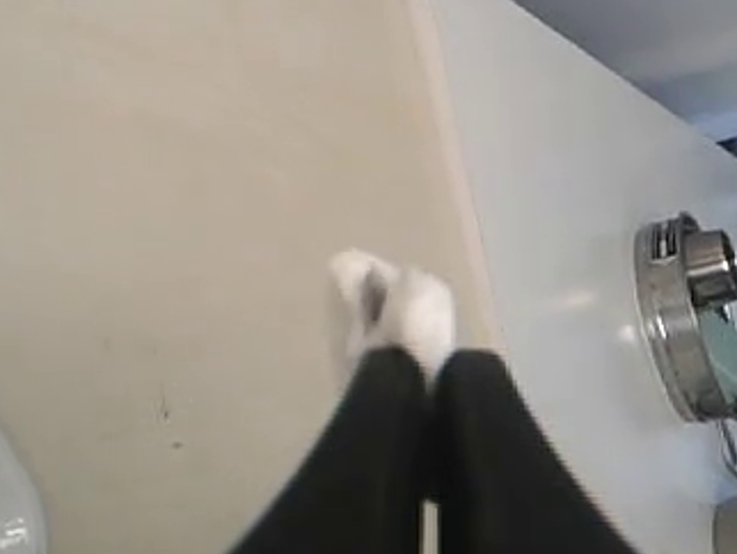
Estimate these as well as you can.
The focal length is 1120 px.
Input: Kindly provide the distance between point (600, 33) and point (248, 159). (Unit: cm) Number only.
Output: 100.8
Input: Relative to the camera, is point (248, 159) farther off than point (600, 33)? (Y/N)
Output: N
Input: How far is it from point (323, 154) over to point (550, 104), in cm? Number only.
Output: 43.5
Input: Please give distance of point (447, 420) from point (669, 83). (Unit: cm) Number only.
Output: 167.2
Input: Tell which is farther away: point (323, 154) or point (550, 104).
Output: point (550, 104)
